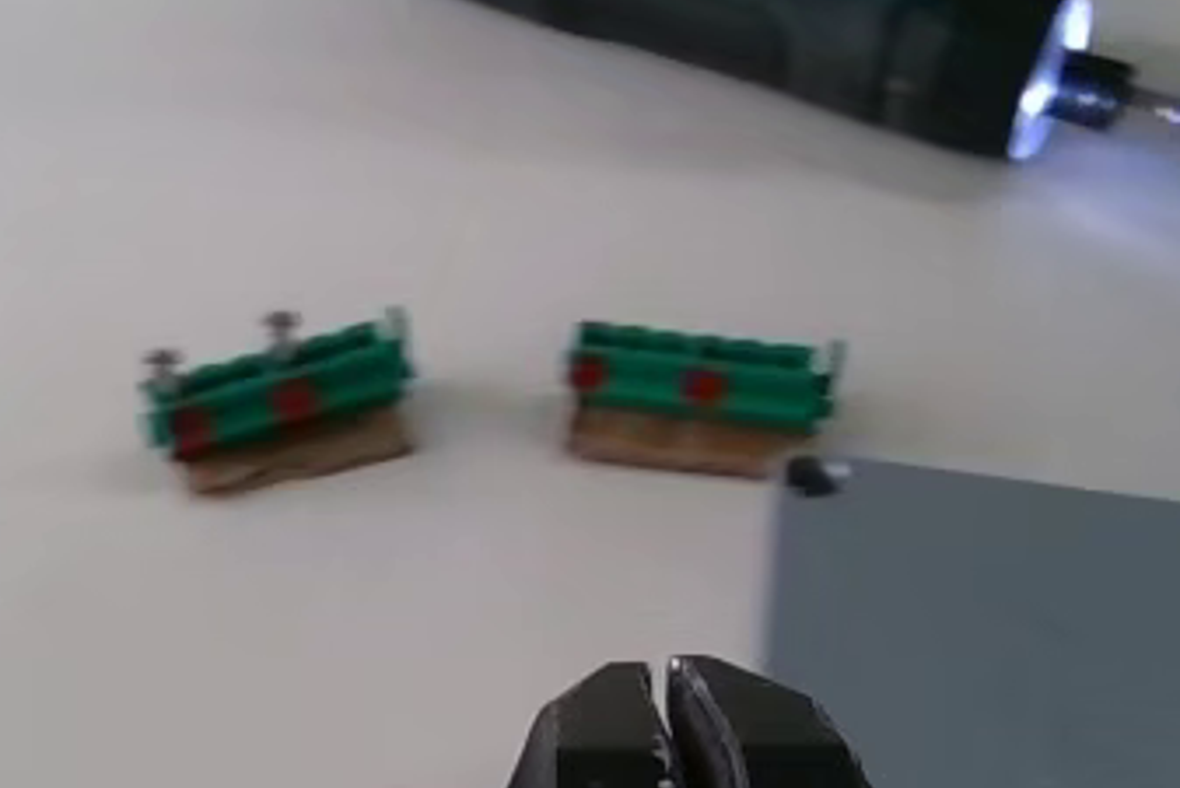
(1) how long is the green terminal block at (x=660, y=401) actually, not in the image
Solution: 1.9 inches.
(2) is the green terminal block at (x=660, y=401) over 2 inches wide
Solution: No.
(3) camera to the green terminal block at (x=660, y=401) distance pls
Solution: 10.2 inches.
